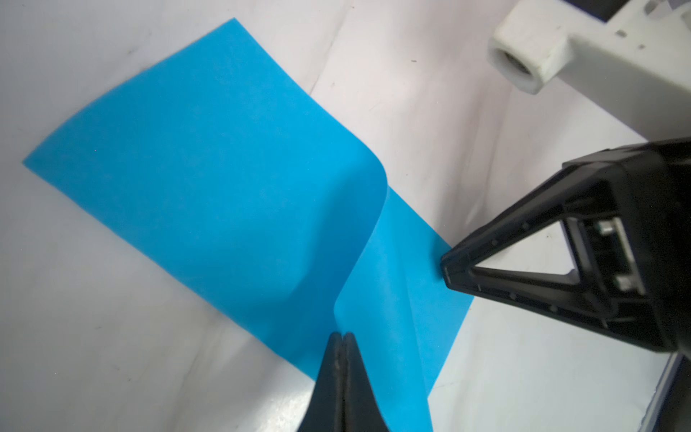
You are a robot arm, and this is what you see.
I want to know how far the spot at (620, 413) is from the camera. (Unit: centimeters) Approximately 18.3 centimeters.
I want to know how far the spot at (78, 130) is from the camera. (Unit: centimeters) Approximately 9.5 centimeters.
I want to know how far the spot at (210, 163) is from the camera. (Unit: centimeters) Approximately 10.8 centimeters.
I want to know how far the spot at (560, 27) is from the camera. (Unit: centimeters) Approximately 9.2 centimeters.
I want to know how far the spot at (263, 107) is from the camera. (Unit: centimeters) Approximately 11.8 centimeters.
